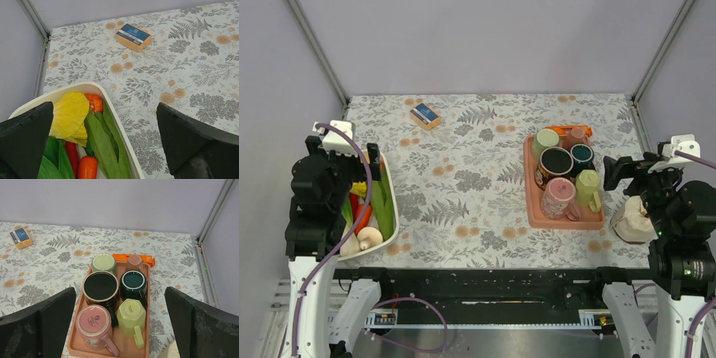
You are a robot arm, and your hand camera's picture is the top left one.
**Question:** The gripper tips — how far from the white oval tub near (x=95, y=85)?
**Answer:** approx. 31.2 cm

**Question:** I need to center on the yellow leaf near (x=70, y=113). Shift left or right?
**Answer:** left

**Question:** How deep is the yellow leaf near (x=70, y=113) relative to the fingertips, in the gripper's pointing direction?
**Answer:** approx. 12.8 cm

